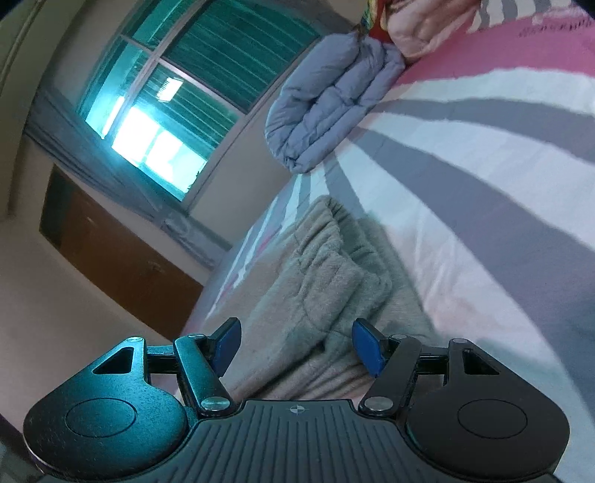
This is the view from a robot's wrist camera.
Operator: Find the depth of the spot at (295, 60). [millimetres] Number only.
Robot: 1443
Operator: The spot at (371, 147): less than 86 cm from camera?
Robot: Yes
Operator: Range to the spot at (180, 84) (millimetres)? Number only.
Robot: 1532
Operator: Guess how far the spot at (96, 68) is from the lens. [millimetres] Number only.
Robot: 1338
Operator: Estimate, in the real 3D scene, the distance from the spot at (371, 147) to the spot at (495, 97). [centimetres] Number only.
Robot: 25.5
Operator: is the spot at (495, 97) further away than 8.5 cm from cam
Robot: Yes
